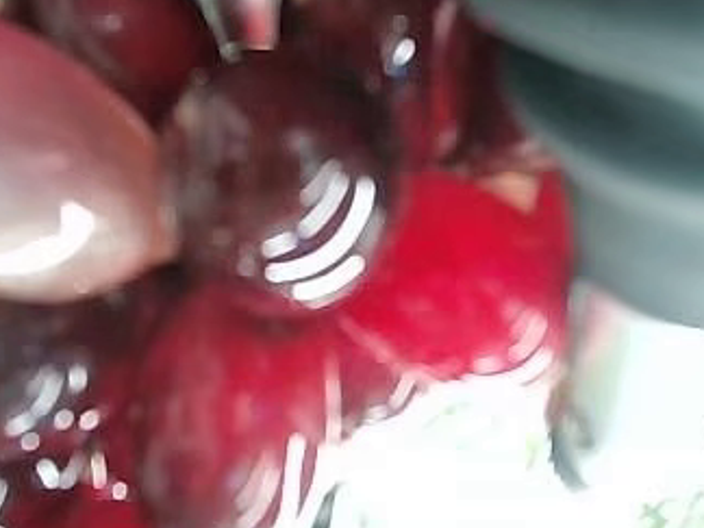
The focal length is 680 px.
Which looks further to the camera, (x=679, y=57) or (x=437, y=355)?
(x=437, y=355)

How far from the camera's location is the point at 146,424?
7.5 cm

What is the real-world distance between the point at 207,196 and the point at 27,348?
0.025 meters

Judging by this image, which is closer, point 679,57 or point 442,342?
point 679,57

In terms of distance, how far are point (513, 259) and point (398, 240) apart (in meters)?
0.013

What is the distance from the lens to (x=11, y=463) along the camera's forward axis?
0.243ft

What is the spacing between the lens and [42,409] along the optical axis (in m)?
0.070

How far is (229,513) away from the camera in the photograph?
0.239ft

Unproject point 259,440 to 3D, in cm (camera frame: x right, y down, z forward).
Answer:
(-1.0, 1.9, 7.2)

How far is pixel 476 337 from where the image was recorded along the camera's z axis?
77 mm

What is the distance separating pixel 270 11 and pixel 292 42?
4.4 cm

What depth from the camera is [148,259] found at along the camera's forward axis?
0.232ft

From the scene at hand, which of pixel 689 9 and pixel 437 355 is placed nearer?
pixel 689 9

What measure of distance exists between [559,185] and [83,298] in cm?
5.5

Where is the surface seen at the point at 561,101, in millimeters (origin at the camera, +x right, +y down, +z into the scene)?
(19, -14, 63)

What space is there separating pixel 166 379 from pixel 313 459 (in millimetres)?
19

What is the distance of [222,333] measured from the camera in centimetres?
7.4

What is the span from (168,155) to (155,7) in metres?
0.021

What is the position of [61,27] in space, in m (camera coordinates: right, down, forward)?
(-0.033, -0.027, 0.078)

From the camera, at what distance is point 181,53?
0.083 meters

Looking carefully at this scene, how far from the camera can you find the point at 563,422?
89 mm
